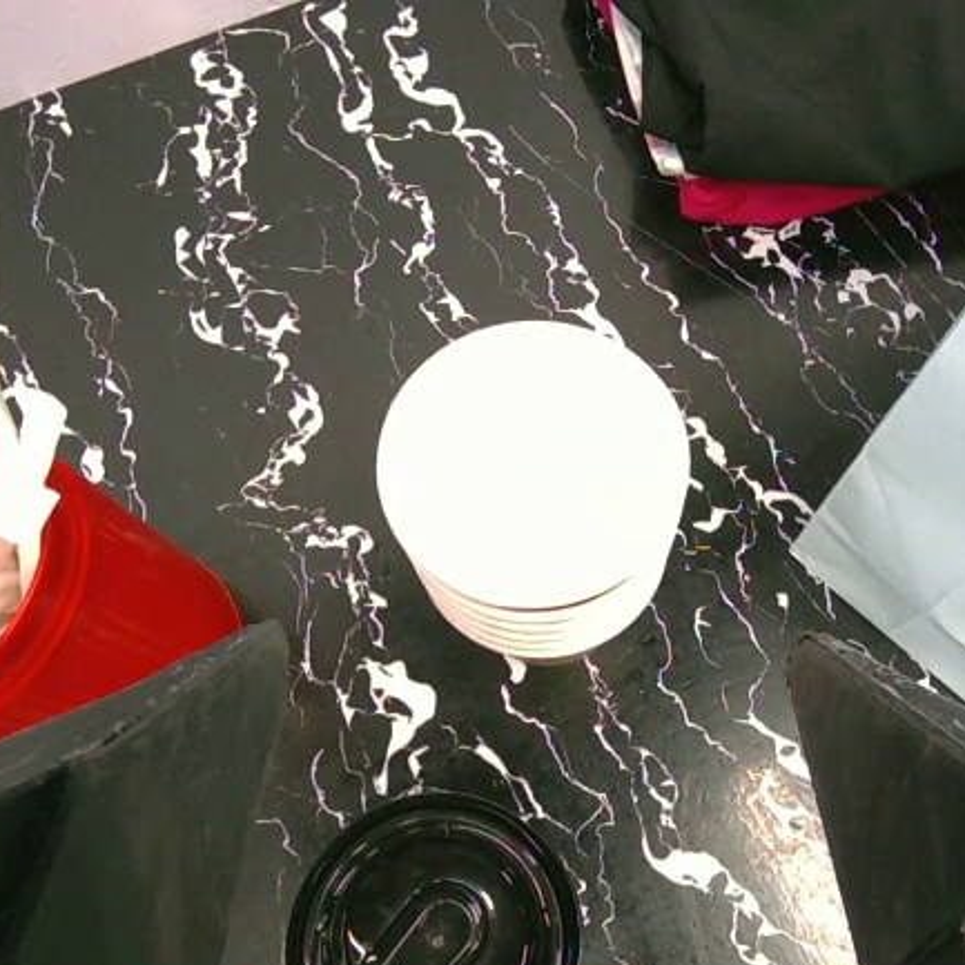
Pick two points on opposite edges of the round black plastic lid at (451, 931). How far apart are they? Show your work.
Actual size ≈ 9.1 cm
Edges: (290, 931), (578, 931)
Size in pixels = 578 − 290 = 288 px
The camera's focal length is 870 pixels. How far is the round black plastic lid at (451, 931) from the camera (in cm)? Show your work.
Depth = focal length × actual size / size in pixels = 870 × 9.1 / 288 = 27.5 cm
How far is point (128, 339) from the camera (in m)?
0.442
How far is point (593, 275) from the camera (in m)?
0.446
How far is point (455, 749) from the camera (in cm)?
37.2
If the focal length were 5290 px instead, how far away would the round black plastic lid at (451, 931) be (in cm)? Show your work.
Depth = focal length × actual size / size in pixels = 5290 × 9.1 / 288 = 167.1 cm
